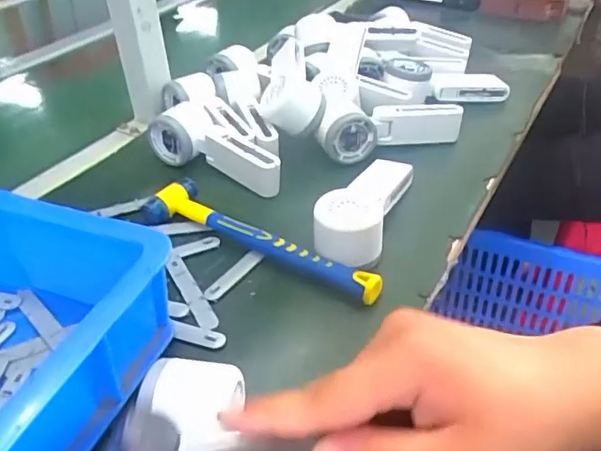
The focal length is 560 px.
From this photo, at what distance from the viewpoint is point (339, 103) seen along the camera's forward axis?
647mm

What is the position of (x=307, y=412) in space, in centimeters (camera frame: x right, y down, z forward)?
(0.3, 8.2, 24.6)

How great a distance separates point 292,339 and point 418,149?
1.036ft

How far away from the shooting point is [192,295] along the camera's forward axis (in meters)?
0.462

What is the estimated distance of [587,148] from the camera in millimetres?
975

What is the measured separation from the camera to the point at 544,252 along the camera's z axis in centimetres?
102.1

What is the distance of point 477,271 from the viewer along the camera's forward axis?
109.3cm

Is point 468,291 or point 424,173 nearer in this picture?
point 424,173

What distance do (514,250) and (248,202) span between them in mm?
644

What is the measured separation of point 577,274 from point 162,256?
2.767 ft

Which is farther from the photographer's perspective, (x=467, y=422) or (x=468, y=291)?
(x=468, y=291)

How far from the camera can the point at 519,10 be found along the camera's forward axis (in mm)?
991

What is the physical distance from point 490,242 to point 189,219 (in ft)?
2.269

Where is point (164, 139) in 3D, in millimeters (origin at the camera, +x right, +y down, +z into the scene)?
(-151, -95, 622)

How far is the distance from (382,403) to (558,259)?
0.877 meters

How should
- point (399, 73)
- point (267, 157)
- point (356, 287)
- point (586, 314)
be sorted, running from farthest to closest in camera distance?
point (586, 314) > point (399, 73) > point (267, 157) > point (356, 287)

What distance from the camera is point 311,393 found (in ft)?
0.827

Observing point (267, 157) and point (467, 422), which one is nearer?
point (467, 422)

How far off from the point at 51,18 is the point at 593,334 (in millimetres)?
1370

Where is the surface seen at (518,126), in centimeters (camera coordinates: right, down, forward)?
(27.2, -12.3, 70.7)

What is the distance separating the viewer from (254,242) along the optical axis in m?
0.500

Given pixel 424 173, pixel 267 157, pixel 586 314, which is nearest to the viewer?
pixel 267 157

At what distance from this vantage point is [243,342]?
42.6 centimetres
